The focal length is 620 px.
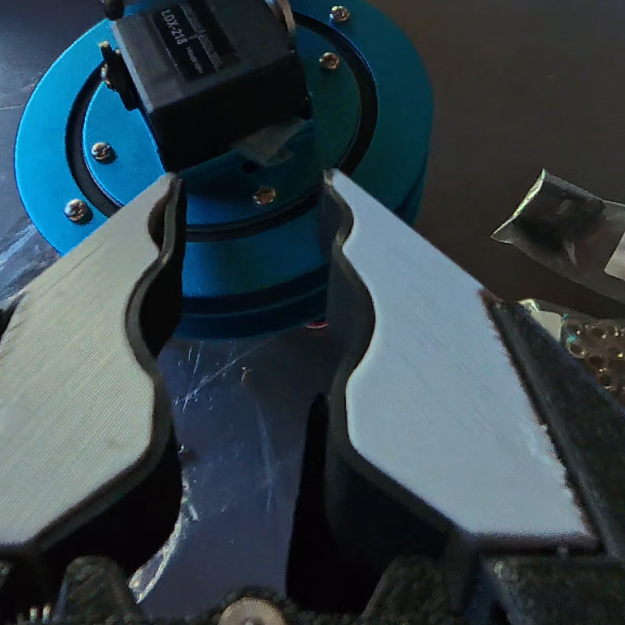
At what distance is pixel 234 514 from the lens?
0.197m

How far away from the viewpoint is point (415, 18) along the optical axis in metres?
0.287

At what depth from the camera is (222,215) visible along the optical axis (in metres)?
0.155

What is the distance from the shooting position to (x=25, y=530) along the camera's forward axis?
0.064 metres

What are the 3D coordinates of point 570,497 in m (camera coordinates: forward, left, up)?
(0.072, -0.027, -0.019)

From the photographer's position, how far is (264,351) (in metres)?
0.218

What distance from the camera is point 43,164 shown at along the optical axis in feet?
0.545

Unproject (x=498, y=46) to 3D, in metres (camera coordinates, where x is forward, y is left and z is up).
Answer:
(0.275, -0.082, 0.122)

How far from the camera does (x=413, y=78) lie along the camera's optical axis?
6.75 inches

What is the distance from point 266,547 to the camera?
0.192 metres

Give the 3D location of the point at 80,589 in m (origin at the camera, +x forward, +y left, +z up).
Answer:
(0.060, 0.022, -0.025)

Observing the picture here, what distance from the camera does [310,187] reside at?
0.517ft
